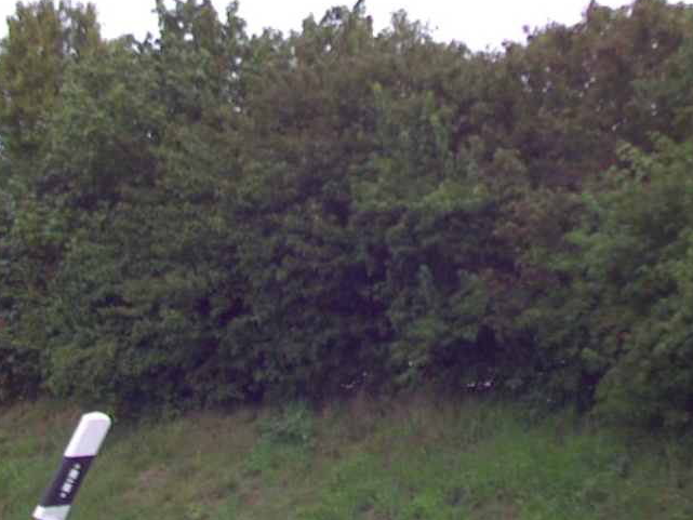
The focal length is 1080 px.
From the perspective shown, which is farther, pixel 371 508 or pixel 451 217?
pixel 451 217

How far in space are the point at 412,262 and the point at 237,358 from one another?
2.69 meters

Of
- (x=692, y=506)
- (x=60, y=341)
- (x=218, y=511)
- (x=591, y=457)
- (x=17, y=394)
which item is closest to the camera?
(x=692, y=506)

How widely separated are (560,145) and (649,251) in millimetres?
1658

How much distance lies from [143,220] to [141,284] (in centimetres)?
70

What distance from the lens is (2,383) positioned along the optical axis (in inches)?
548

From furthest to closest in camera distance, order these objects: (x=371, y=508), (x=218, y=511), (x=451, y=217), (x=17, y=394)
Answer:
1. (x=17, y=394)
2. (x=451, y=217)
3. (x=218, y=511)
4. (x=371, y=508)

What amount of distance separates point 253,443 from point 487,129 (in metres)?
3.40

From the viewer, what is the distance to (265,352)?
11107mm

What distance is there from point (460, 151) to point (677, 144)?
305 cm

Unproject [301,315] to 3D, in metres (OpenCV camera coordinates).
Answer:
(-0.43, 0.50, 10.04)

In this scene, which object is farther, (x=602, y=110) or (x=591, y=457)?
(x=602, y=110)

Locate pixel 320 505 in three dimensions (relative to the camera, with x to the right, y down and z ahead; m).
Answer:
(-0.20, 1.83, 8.18)

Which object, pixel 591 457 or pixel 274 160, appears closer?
pixel 591 457

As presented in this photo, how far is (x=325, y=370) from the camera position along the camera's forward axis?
1002 cm

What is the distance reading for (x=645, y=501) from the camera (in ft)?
22.2

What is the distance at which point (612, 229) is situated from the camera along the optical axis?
26.5 ft

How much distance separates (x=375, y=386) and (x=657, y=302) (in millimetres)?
3318

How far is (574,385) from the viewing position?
27.6 ft

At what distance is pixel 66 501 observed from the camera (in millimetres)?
10167

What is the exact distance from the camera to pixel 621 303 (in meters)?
8.02

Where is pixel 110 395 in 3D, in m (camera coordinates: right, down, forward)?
(-2.55, 1.42, 11.48)

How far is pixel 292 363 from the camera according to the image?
32.3 ft
